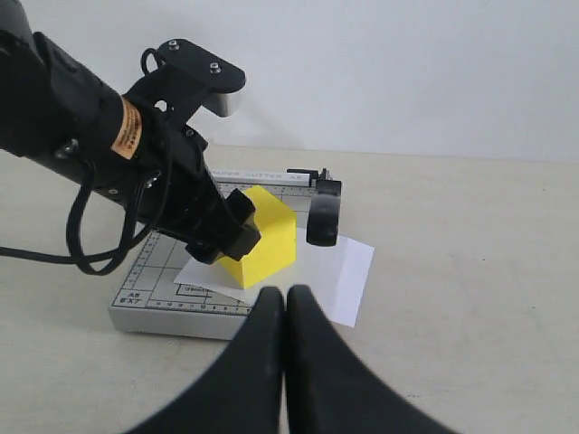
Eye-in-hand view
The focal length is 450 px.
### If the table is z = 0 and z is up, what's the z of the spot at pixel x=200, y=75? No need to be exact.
approx. 10 in

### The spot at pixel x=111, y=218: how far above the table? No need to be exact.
approx. 0 in

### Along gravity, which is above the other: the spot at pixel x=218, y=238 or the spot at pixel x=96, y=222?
the spot at pixel x=218, y=238

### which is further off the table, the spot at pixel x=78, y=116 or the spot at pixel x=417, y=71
the spot at pixel x=78, y=116

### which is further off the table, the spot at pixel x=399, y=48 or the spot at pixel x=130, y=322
the spot at pixel x=399, y=48

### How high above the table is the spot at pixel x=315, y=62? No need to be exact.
approx. 5 in

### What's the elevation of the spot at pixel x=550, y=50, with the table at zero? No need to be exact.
approx. 6 in

